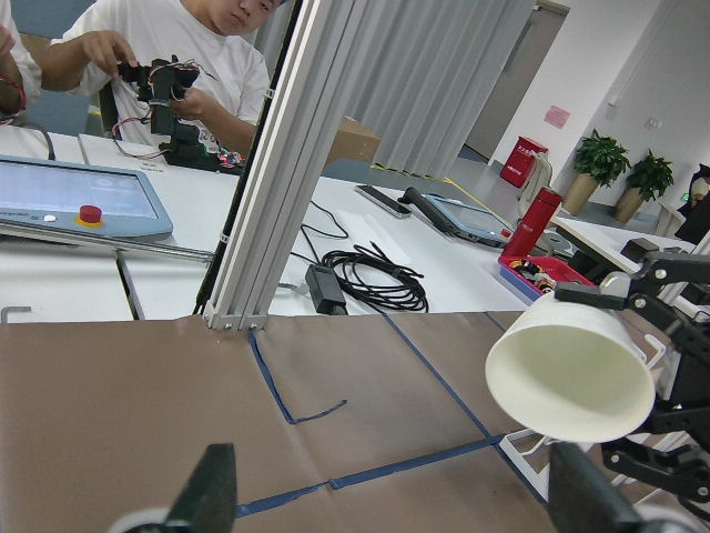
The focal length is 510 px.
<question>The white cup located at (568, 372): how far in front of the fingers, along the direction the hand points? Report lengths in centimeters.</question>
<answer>Roughly 20.0cm.</answer>
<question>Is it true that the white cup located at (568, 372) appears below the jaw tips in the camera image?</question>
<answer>No.</answer>
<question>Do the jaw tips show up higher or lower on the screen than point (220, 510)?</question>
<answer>The jaw tips are higher in the picture.</answer>
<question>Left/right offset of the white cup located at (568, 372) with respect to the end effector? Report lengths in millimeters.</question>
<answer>For the white cup located at (568, 372): 134mm to the right.</answer>
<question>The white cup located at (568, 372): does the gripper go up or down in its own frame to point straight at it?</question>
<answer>In the tool frame, pointing straight at the white cup located at (568, 372) requires the gripper to move down.</answer>
